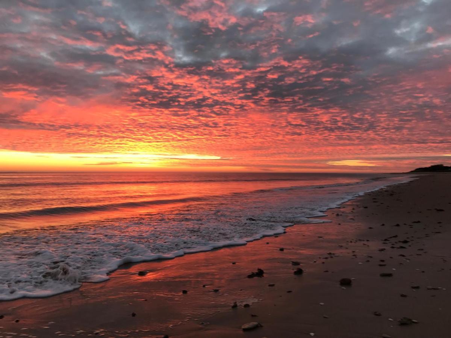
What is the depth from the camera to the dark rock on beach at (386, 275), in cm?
611.3
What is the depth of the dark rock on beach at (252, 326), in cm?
414.5
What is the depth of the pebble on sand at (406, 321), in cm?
407.8
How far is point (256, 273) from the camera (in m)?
6.539
